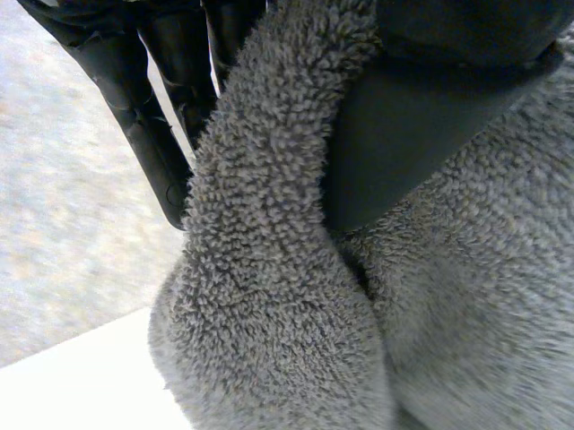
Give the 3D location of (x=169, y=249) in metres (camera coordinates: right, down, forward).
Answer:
(-0.232, 0.062, 0.688)

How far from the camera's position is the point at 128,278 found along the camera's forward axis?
0.659 metres

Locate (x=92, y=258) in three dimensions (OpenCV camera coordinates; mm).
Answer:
(-352, 73, 631)

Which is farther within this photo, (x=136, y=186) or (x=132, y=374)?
(x=136, y=186)

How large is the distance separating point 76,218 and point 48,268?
9.7 centimetres

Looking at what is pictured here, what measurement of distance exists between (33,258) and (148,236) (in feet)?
0.610

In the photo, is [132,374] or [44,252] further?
[44,252]

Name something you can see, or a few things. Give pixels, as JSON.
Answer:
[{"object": "towel", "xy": [268, 295]}]

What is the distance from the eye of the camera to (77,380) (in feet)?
1.631

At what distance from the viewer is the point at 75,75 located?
59.9 cm

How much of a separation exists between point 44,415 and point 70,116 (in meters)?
0.459

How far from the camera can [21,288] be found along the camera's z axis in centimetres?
58.8

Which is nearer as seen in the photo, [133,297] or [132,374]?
[132,374]

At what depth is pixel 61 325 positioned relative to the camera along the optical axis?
0.616 meters

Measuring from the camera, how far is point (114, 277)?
2.127 ft

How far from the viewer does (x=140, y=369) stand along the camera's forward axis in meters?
0.488

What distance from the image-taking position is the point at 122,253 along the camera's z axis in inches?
25.65

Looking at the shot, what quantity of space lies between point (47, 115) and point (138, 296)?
354 millimetres
